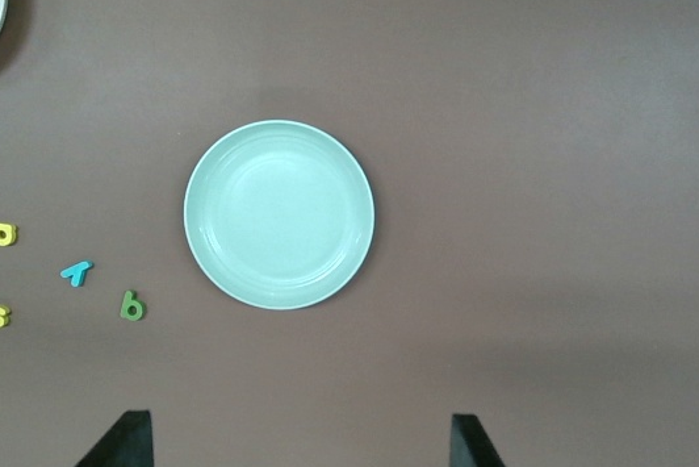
Determine the physical width of the blue plate at pixel [279, 204]. (in centimetres) Return JSON.
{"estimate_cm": 19.8}

For this image, determine the depth of the blue plate at pixel [279, 204]. (in centimetres) Return JSON.
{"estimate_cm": 54.7}

